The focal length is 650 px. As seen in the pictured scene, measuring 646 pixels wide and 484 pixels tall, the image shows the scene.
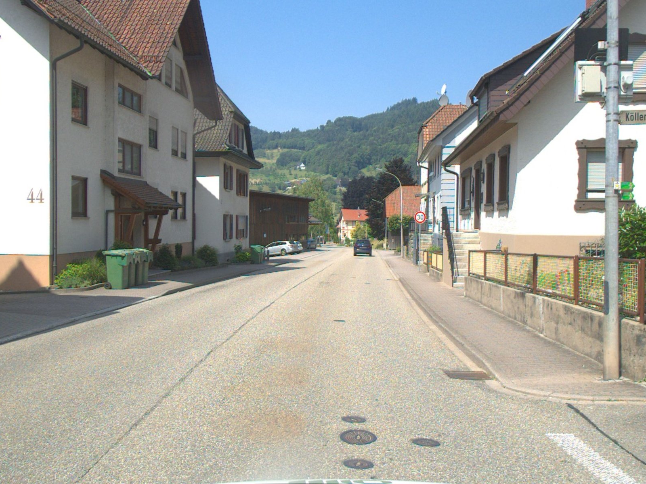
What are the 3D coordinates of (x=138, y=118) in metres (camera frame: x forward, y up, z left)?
(24.65, 4.50, 7.05)

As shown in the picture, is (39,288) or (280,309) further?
(39,288)

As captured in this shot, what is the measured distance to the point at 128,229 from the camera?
25.2 meters

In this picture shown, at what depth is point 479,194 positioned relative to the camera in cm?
2341

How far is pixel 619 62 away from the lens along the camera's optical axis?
7.11 m

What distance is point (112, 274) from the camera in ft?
61.5

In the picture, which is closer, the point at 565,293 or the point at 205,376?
the point at 205,376

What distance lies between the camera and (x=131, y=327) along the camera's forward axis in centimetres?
1144

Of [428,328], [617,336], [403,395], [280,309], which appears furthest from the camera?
[280,309]

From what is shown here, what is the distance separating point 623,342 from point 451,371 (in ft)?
6.44

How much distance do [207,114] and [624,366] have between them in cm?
2877

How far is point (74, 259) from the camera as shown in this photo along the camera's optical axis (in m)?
20.2

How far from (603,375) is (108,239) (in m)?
18.4

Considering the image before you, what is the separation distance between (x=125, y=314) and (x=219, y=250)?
25.4m

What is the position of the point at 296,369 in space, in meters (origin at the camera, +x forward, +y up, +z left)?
(7.78, -1.45, 0.32)

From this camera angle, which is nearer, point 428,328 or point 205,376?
point 205,376

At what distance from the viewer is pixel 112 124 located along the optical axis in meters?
22.4

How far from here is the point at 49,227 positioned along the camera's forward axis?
18.7m

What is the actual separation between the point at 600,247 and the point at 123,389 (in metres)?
13.3

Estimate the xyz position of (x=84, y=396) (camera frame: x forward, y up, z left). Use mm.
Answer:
(6317, -1440, 2326)

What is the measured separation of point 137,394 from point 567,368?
497cm

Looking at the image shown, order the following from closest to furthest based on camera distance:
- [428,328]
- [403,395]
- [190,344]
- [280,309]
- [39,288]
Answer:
[403,395]
[190,344]
[428,328]
[280,309]
[39,288]

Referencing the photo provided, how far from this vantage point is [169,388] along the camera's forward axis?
667cm
